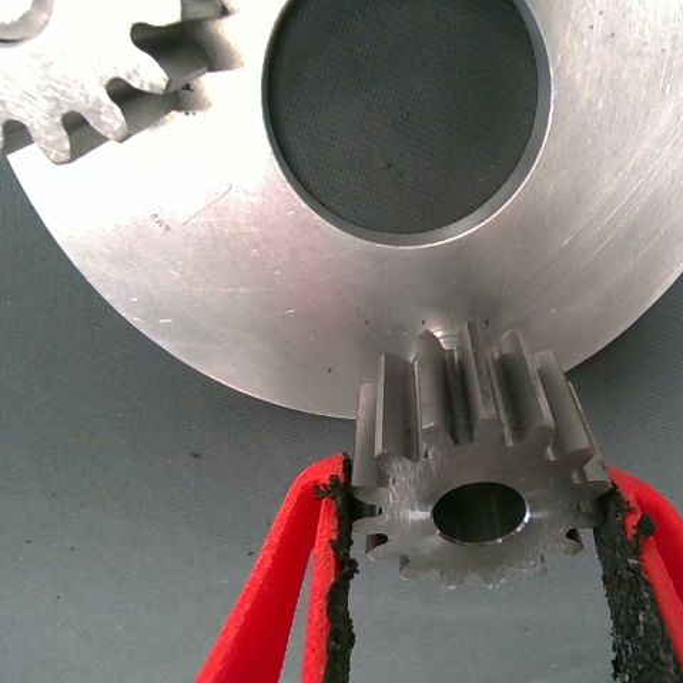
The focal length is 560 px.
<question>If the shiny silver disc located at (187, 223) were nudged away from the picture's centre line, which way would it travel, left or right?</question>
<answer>Left.</answer>
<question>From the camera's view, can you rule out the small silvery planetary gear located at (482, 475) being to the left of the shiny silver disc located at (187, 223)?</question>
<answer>Yes.</answer>
